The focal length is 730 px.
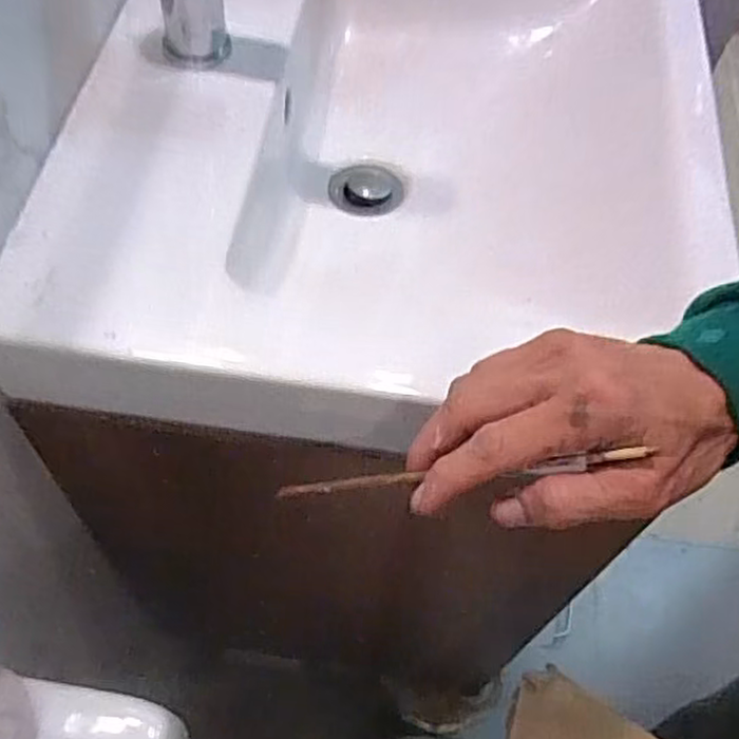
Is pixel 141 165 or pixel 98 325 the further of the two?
pixel 141 165

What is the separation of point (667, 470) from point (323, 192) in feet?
1.400

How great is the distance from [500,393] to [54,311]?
256mm

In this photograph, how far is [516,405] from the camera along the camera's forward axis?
0.310m

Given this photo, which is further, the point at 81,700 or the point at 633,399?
the point at 81,700

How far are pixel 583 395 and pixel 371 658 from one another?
70.3 cm

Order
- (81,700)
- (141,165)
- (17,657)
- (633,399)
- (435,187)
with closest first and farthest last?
(633,399) → (81,700) → (141,165) → (435,187) → (17,657)

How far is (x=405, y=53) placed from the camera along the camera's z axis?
0.683 meters

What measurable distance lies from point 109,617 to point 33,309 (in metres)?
0.517

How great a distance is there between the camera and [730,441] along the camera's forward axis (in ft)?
1.027

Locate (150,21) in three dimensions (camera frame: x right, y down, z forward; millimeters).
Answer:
(-161, -249, 565)

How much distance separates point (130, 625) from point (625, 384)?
0.703 meters

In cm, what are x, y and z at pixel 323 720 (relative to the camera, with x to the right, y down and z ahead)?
(-5.8, 44.3, 87.1)

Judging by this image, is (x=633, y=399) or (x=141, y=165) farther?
(x=141, y=165)

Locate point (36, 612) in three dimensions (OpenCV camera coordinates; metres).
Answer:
(-0.366, 0.269, 0.762)

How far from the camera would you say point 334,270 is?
56.8cm

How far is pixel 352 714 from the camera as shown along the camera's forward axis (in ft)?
2.882

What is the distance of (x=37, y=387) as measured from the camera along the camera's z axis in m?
0.447

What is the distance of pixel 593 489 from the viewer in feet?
0.961

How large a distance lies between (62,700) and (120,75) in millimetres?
409

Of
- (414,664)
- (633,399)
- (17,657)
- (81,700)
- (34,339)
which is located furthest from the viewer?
(414,664)

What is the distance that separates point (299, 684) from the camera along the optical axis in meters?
0.871

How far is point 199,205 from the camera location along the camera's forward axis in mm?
487
